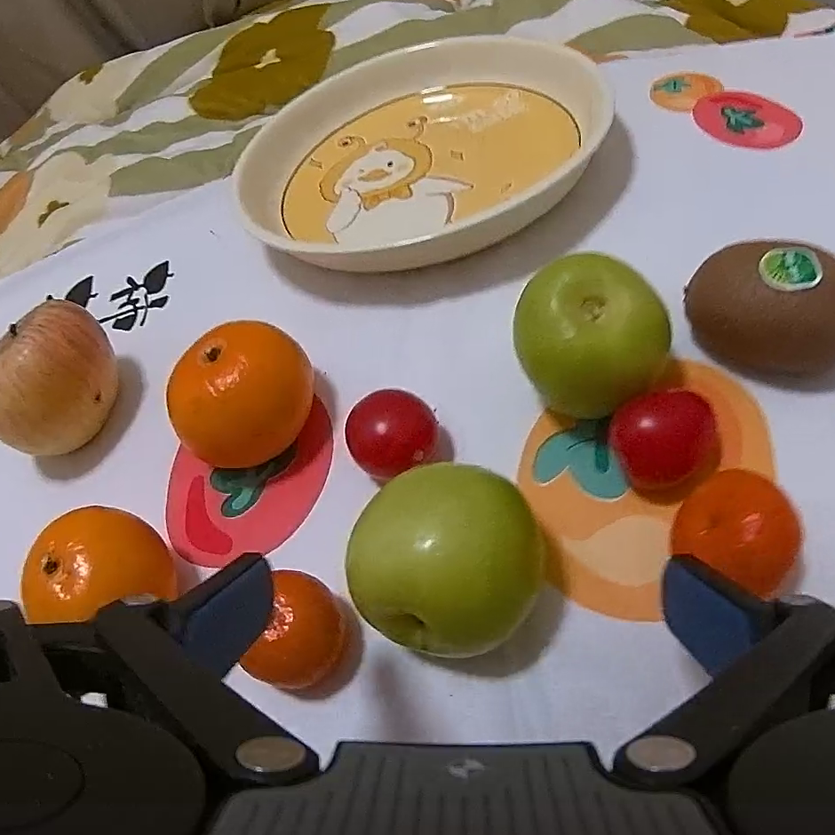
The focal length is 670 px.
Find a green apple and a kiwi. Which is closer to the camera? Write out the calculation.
Green apple: at (445, 546), depth ≈ 16.3 cm
Kiwi: at (766, 306), depth ≈ 19.9 cm
Compare the depths: 16.3 < 19.9
Answer: green apple
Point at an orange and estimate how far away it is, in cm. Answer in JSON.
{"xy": [242, 385], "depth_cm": 22.5}
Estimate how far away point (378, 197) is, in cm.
32.5
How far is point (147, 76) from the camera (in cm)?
100.8
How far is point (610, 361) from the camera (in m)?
0.197
